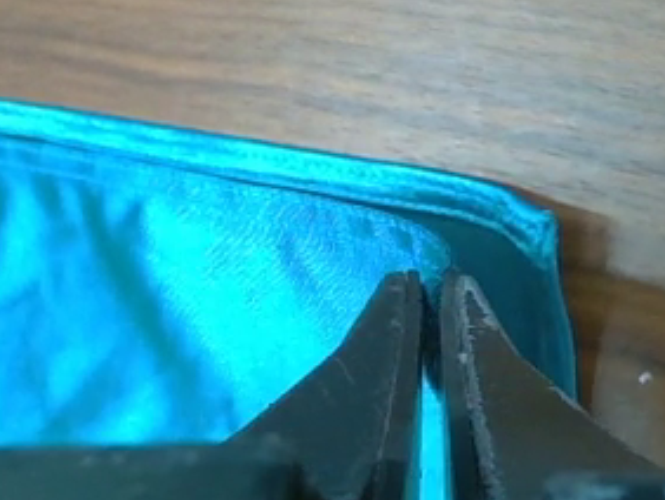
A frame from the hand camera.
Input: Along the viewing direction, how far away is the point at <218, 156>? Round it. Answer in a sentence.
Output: The distance from the camera to the point at <218, 156> is 22 cm.
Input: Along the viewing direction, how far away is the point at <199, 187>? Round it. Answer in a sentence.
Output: The distance from the camera to the point at <199, 187> is 22 cm.
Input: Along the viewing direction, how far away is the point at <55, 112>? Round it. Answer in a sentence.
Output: The distance from the camera to the point at <55, 112> is 25 cm.
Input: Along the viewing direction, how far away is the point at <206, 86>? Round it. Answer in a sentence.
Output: The distance from the camera to the point at <206, 86> is 22 cm.
